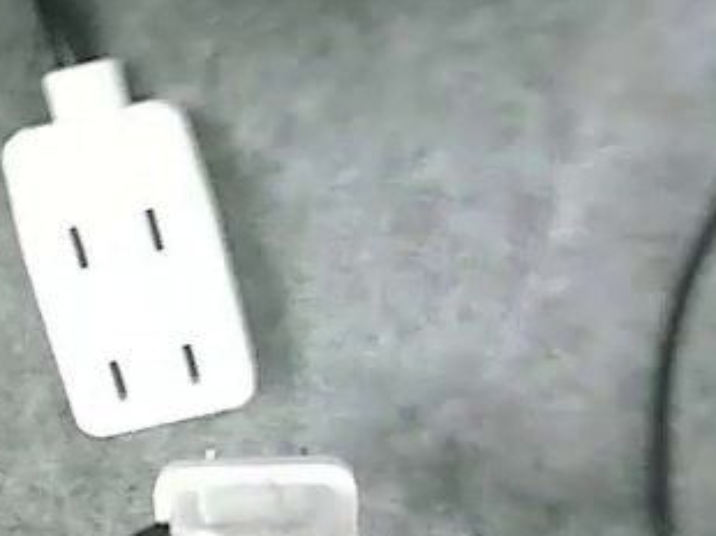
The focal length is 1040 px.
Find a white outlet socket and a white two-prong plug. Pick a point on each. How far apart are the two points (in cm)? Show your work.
White outlet socket: at (130, 269), depth ≈ 16.8 cm
White two-prong plug: at (259, 525), depth ≈ 13.1 cm
Offset across the image ≈ 4.4 cm
Depth offset = 16.8 - 13.1 = 3.7 cm
Distance = √(offset across the image² + depth offset²) = √(4.4² + 3.7²) = 5.7 cm
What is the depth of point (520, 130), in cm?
18.0
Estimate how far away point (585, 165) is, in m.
0.183
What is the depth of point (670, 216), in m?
0.187
